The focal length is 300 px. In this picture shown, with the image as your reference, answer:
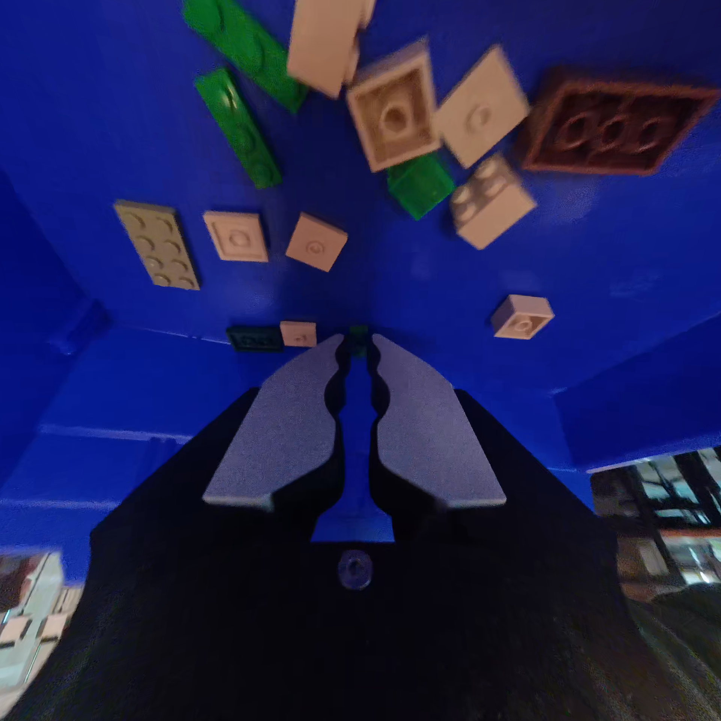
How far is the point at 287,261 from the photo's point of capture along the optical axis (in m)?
0.11

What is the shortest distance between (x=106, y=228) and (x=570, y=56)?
0.13 meters

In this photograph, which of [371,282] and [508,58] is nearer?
[508,58]

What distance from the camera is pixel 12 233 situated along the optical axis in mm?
89

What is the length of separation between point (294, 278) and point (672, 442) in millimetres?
191

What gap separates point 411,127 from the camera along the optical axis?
68mm

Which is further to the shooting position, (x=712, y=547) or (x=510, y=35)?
(x=712, y=547)

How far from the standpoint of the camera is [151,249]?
10.0cm

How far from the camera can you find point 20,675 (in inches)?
103.37

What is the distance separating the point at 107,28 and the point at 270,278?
68 mm

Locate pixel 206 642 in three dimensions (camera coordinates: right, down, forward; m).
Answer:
(-0.021, 0.038, 0.041)

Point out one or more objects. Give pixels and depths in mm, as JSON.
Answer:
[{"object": "blue bin", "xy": [117, 390], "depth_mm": 128}]

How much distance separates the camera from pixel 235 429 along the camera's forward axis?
79 millimetres

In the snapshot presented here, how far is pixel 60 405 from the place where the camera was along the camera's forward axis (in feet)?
0.39

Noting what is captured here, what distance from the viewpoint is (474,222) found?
0.08 metres

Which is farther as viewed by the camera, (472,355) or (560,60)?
(472,355)

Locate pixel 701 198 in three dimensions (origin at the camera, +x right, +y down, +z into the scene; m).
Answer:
(0.102, -0.048, 0.090)

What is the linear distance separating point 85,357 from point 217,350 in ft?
0.17
